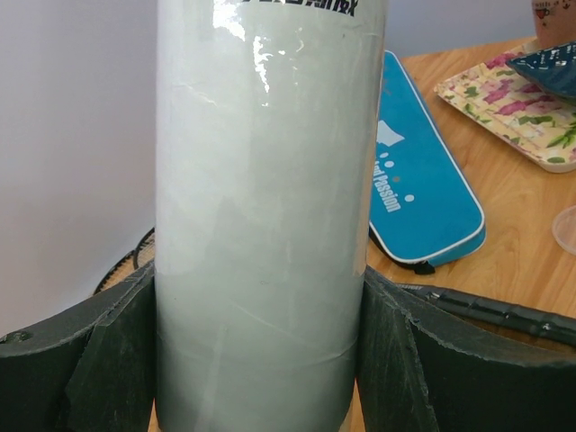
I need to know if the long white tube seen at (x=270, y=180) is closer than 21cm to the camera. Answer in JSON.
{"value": true}
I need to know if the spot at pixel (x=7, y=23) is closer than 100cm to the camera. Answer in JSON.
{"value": true}
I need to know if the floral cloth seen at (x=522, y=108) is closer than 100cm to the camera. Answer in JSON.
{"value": true}
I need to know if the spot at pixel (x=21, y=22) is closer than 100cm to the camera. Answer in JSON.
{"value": true}
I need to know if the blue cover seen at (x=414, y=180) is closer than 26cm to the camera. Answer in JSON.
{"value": false}
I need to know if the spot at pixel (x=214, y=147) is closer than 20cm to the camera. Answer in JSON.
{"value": true}
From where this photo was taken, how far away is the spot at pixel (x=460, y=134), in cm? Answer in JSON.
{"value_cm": 55}
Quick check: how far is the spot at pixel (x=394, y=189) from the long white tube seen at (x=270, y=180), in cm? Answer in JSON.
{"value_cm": 42}
